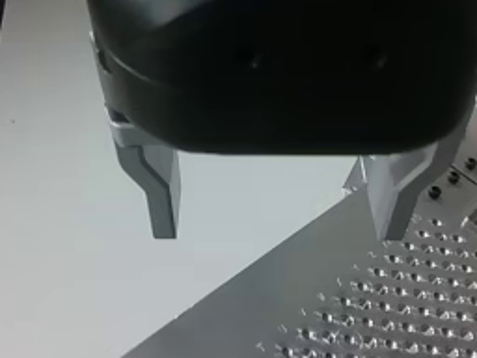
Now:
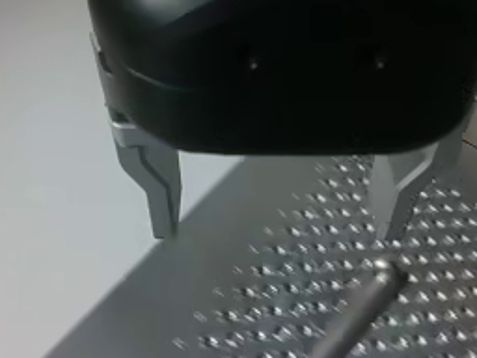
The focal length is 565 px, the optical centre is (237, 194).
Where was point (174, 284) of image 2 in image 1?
[221, 331]
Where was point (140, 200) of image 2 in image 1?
[209, 247]
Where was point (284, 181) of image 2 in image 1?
[347, 250]
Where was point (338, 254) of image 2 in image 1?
[385, 331]
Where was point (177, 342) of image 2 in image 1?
out of view
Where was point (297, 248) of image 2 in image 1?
[345, 318]
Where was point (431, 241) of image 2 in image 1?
out of view
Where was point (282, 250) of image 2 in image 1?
[330, 318]
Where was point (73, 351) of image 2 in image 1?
out of view
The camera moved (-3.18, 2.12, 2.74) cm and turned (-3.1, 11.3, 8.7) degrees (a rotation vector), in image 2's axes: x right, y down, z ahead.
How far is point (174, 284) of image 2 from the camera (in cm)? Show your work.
In image 1: (221, 331)
Lens distortion: small
With the camera's turn undone = (221, 331) rotated by (3.1, -11.3, -8.7) degrees = (128, 311)
Disparity in x = 128 - 174 = -46 px
Pixels from centre = 128 - 237 = -109 px
Depth = (focal length * move right - pixels from centre * move ahead) / disparity = (565 * (-3.18) - (-109) * 2.74) / (-46) = (-1796.7 - (-298.66)) / (-46) = -1498.04 / (-46) = 32.6 cm
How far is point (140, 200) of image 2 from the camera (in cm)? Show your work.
In image 1: (209, 247)
Lens distortion: small
With the camera's turn undone = (209, 247) rotated by (3.1, -11.3, -8.7) degrees = (102, 230)
Disparity in x = 102 - 140 = -38 px
Pixels from centre = 102 - 237 = -135 px
Depth = (focal length * move right - pixels from centre * move ahead) / disparity = (565 * (-3.18) - (-135) * 2.74) / (-38) = (-1796.7 - (-369.9)) / (-38) = -1426.8 / (-38) = 37.5 cm
